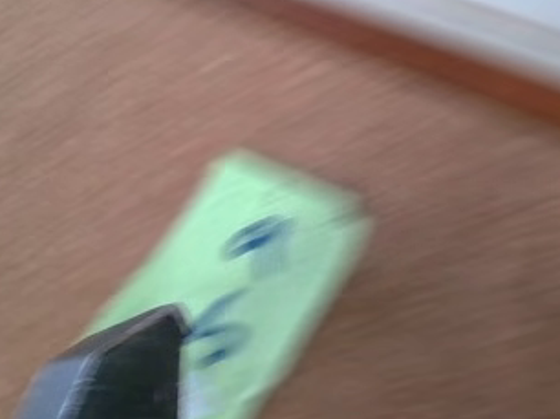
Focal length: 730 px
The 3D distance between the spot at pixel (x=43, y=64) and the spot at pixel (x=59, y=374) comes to 0.189 m.
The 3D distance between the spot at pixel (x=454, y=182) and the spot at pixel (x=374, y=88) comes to 0.042 m.
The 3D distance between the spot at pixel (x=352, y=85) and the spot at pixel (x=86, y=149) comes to 0.083 m.
